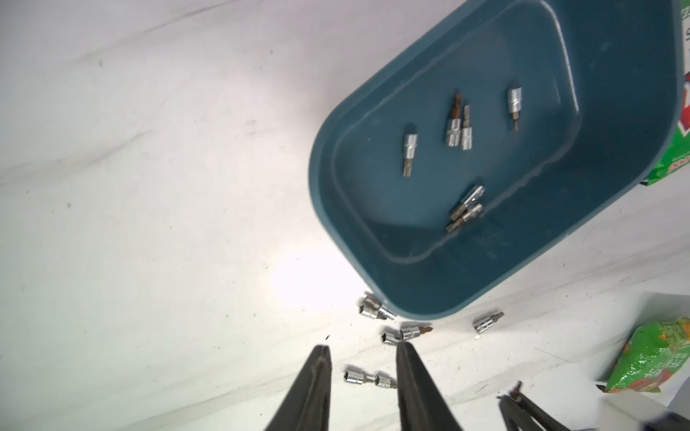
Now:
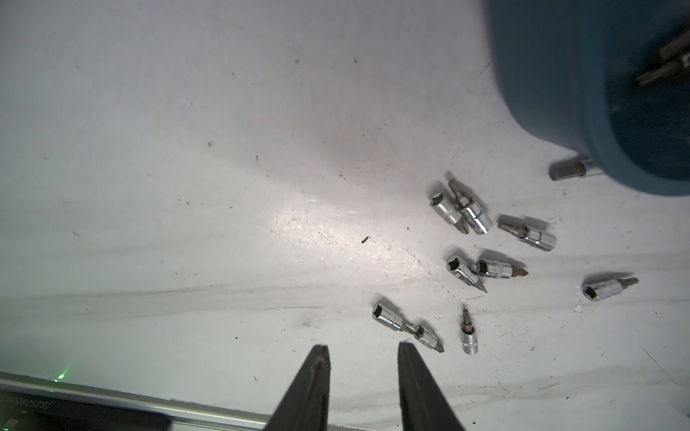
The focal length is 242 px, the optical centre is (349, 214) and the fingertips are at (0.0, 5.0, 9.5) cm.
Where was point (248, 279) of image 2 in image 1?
[261, 378]
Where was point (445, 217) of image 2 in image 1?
[369, 316]
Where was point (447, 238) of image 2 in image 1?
[376, 323]
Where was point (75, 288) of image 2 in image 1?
[156, 412]
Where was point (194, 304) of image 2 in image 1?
[231, 401]
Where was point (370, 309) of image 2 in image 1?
[342, 374]
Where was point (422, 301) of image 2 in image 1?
[374, 360]
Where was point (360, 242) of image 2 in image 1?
[325, 339]
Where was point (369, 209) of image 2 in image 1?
[325, 322]
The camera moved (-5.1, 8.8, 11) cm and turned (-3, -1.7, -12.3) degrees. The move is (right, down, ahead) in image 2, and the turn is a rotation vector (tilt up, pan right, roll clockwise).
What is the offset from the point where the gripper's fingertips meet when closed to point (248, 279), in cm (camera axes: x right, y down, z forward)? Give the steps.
Match in image 1: (261, 378)
Lens distortion: small, but non-square pixels can throw off triangulation
Depth by eye ≈ 16.4 cm
Right of the camera ≈ -6.9 cm
Down from the camera ≈ 4.2 cm
From the fingertips = (right, down, depth) - fingertips = (-6.9, 4.2, 16.4) - (0.0, 5.0, 9.5) = (-6.9, -0.8, 6.9) cm
Is that point where the fingertips would close? no
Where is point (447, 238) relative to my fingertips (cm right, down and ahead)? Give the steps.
Match in image 1: (376, 323)
Lens distortion: small
Without the rotation = (376, 323) rotated by (3, 1.7, 12.3) degrees = (360, 312)
Shift in x = 360 - 447 = -87 px
Pixels from centre = 360 - 349 = 11 px
Depth = (focal length · move right - pixels from centre · move ahead) / shift = (242 · (-5.1) - 11 · 11) / (-87) = (-1234.2 - 121) / (-87) = -1355.2 / (-87) = 15.6 cm
Right of the camera = (x - centre x) · depth / focal length = (447 - 349) · 15.6 / 242 = 6.3 cm
Down from the camera = (y - centre y) · depth / focal length = (238 - 214) · 15.6 / 242 = 1.5 cm
From the fingertips = (right, down, depth) - fingertips = (6.3, 1.5, 15.6) - (0.0, 5.0, 9.5) = (6.3, -3.5, 6.1) cm
Is that point where the fingertips would close? no
